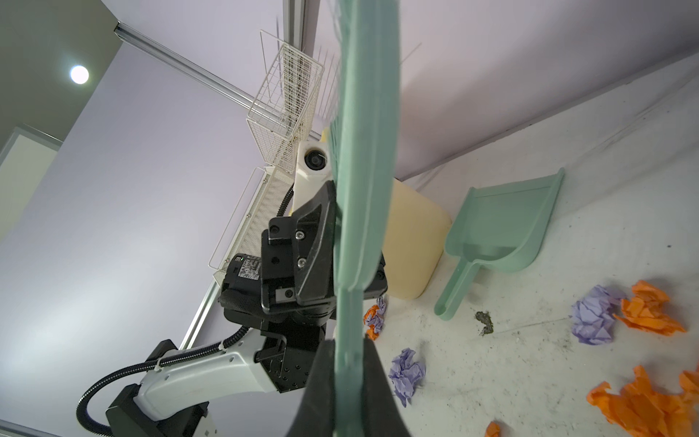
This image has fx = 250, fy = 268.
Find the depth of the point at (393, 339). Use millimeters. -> 464 mm
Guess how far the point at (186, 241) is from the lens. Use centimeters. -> 76.0 cm
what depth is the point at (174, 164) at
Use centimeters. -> 76.3 cm
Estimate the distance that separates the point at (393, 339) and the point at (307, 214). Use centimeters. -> 38.7 cm
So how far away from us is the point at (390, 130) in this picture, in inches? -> 2.7 in
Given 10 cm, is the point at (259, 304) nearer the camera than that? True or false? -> false
